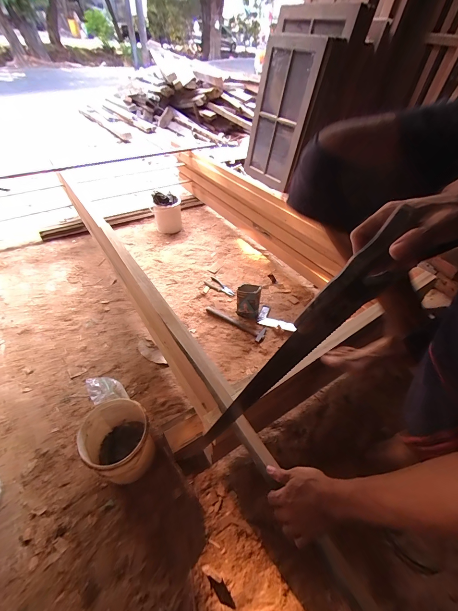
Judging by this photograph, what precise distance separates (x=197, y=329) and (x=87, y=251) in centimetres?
86.2

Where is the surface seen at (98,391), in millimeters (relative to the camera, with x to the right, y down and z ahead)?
(-470, 311, 970)

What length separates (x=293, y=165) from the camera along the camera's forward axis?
2099 mm

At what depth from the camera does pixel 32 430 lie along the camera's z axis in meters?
0.84

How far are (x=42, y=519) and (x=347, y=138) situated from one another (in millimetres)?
1100

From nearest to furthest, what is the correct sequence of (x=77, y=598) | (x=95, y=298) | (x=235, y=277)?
(x=77, y=598) < (x=95, y=298) < (x=235, y=277)

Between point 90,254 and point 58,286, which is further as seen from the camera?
point 90,254

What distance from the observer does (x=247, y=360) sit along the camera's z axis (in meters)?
1.12

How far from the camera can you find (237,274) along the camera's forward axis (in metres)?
1.50

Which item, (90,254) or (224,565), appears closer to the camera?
(224,565)

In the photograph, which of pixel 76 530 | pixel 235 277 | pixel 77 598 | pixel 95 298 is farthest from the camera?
pixel 235 277

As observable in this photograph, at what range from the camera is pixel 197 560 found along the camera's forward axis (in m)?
0.67

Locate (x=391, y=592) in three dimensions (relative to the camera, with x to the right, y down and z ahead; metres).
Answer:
(0.384, 0.679, 0.637)

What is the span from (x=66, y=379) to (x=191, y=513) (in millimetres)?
634

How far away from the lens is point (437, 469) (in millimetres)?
283

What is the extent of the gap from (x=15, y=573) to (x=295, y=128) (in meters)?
2.63

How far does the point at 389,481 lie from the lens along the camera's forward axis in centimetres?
32.7

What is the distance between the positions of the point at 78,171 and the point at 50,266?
1.777 feet

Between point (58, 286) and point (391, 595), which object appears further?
point (58, 286)

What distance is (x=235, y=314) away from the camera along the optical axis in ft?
4.13

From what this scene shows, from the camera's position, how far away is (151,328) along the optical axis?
3.055ft

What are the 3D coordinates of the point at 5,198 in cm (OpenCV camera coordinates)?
(-126.5, -60.5, 152.2)

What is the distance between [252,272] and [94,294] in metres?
0.82
